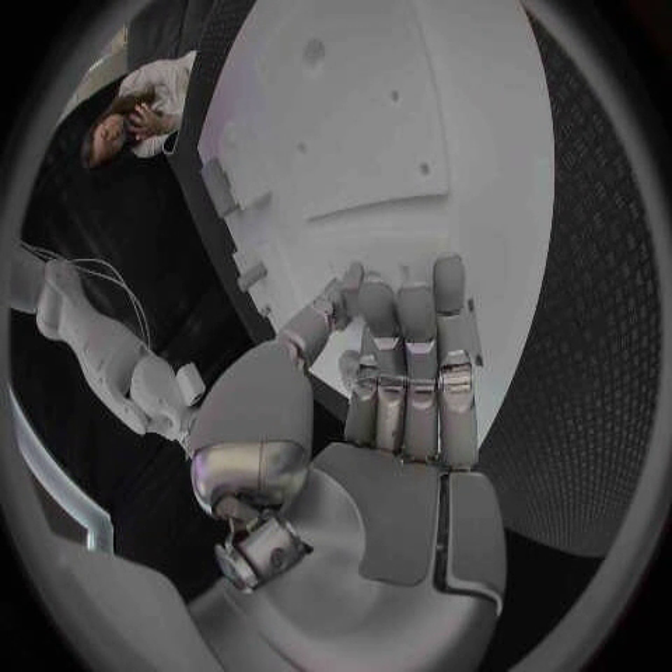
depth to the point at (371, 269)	123mm.
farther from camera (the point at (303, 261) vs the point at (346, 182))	The point at (303, 261).
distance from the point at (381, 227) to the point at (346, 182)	31mm.
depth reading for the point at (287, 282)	213mm.
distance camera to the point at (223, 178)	166mm.
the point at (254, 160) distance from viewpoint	133mm.
